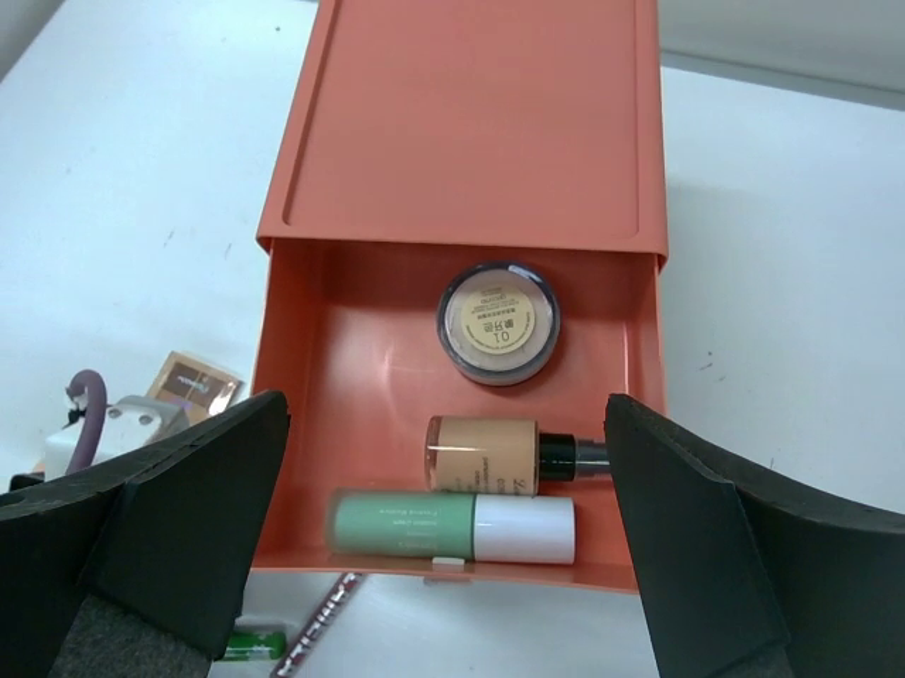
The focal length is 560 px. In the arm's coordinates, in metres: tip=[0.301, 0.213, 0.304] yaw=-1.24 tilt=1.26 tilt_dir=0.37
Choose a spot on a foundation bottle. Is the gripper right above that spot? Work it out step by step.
Foundation bottle: at (495, 454)
Spot straight below the gripper: (483, 471)
Error right in the picture: about 0.007 m
Error up in the picture: about 0.007 m
Picture right, in the arm's axes = (cos(yaw), sin(yaw)) = (cos(-1.24), sin(-1.24)) = (0.325, -0.946)
Picture up, in the arm's axes = (-sin(yaw), cos(yaw)) = (0.946, 0.325)
Move = error right * picture right + error up * picture up = 0.007 * (0.325, -0.946) + 0.007 * (0.946, 0.325) = (0.009, -0.004) m
New position = tip + move = (0.301, 0.213) + (0.009, -0.004) = (0.310, 0.209) m
Length of the move = sqrt(0.009^2 + (-0.004)^2) = 0.010 m
Lined up (within 0.02 m)? 0.010 < 0.02, so yes
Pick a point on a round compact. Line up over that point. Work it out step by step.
Round compact: at (498, 322)
Spot straight below the gripper: (483, 471)
Error right in the picture: about 0.009 m
Error up in the picture: about 0.073 m
Picture right, in the arm's axes = (cos(yaw), sin(yaw)) = (cos(-1.24), sin(-1.24)) = (0.325, -0.946)
Picture up, in the arm's axes = (-sin(yaw), cos(yaw)) = (0.946, 0.325)
Move = error right * picture right + error up * picture up = 0.009 * (0.325, -0.946) + 0.073 * (0.946, 0.325) = (0.072, 0.015) m
New position = tip + move = (0.301, 0.213) + (0.072, 0.015) = (0.373, 0.228) m
Length of the move = sqrt(0.072^2 + 0.015^2) = 0.074 m
Lined up before the move (within 0.02 m)? 0.074 >= 0.02, so no
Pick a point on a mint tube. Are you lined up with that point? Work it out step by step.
Mint tube: at (453, 526)
Spot straight below the gripper: (483, 471)
Error right in the picture: about -0.014 m
Error up in the picture: about -0.024 m
Picture right, in the arm's axes = (cos(yaw), sin(yaw)) = (cos(-1.24), sin(-1.24)) = (0.325, -0.946)
Picture up, in the arm's axes = (-sin(yaw), cos(yaw)) = (0.946, 0.325)
Move = error right * picture right + error up * picture up = -0.014 * (0.325, -0.946) + (-0.024) * (0.946, 0.325) = (-0.027, 0.005) m
New position = tip + move = (0.301, 0.213) + (-0.027, 0.005) = (0.274, 0.218) m
Length of the move = sqrt((-0.027)^2 + 0.005^2) = 0.027 m
Lined up (within 0.02 m)? 0.027 >= 0.02, so no
